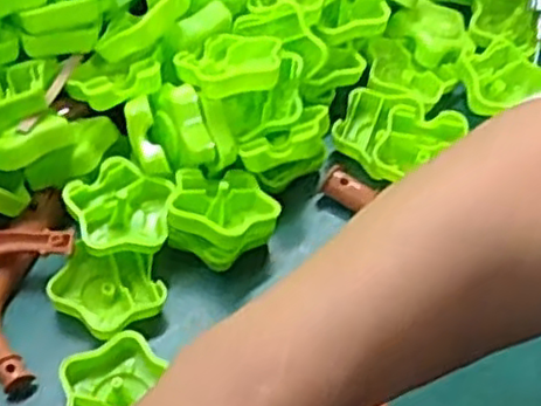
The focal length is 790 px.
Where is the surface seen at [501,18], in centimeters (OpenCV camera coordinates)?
(17.8, -14.2, 65.9)

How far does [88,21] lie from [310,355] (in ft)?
1.150

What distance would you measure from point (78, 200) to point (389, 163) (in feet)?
0.659

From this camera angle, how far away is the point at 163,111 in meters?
0.516

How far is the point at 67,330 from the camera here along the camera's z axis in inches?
18.93

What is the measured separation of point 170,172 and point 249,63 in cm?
9.3

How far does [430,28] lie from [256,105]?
169 mm

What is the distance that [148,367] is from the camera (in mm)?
452

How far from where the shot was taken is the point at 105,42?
1.707 feet

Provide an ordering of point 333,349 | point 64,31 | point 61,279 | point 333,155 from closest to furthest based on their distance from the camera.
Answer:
1. point 333,349
2. point 61,279
3. point 64,31
4. point 333,155

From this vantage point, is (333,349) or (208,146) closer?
(333,349)

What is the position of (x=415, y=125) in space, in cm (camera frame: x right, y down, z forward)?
(9.5, -5.0, 55.0)

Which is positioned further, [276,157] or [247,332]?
[276,157]

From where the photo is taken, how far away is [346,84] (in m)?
0.583

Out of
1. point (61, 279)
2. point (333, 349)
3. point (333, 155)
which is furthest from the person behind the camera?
point (333, 155)

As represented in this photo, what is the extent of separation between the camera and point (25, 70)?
1.697ft

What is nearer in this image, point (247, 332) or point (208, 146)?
point (247, 332)

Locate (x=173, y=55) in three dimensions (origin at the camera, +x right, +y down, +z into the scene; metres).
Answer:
(-0.065, -0.097, 0.533)

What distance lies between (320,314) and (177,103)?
0.967 feet

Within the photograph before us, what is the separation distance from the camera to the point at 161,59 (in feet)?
1.740

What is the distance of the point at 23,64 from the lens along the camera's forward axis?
0.515m

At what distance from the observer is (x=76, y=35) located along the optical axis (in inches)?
20.53

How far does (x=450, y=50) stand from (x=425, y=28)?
2.6 cm
